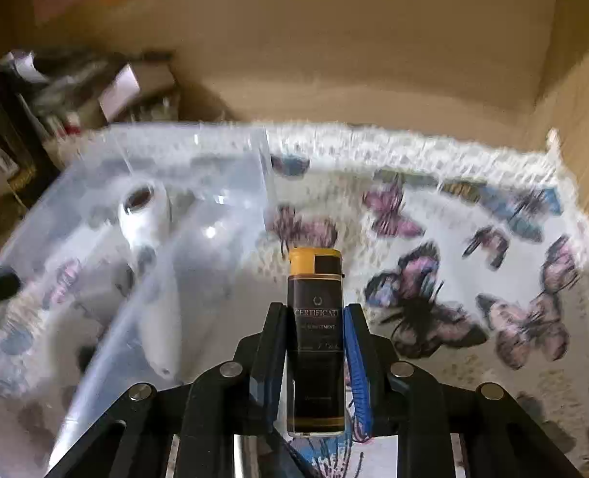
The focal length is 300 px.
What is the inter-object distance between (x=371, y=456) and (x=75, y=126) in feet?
1.397

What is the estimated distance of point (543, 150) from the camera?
8.40 inches

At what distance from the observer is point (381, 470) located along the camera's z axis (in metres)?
0.111

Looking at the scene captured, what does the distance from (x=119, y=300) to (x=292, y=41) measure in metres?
0.292

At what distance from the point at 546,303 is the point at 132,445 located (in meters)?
0.235

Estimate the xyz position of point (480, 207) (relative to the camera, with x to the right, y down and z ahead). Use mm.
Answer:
(151, -27, 209)

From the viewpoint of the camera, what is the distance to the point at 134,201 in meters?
0.195

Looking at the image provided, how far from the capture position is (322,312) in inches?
4.51

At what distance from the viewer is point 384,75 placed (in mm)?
270

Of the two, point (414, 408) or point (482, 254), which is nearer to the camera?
point (414, 408)

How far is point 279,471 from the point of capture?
0.386 feet

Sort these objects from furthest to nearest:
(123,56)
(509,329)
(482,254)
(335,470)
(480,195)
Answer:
(123,56) → (480,195) → (482,254) → (509,329) → (335,470)

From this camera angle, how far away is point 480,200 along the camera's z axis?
21.3cm

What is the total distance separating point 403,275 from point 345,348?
0.098 metres

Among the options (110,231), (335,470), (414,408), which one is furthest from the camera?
(110,231)

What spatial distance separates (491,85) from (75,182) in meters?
0.491

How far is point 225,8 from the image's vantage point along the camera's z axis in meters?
0.246

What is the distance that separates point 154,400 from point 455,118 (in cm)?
35.0

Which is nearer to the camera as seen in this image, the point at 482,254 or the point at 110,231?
the point at 482,254

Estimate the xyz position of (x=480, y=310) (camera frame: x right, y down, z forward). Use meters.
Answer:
(0.117, 0.045, 0.159)

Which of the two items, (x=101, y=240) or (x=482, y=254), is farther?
(x=101, y=240)

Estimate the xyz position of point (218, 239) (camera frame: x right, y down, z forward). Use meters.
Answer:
(-0.057, 0.001, 0.220)

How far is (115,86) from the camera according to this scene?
0.265 metres
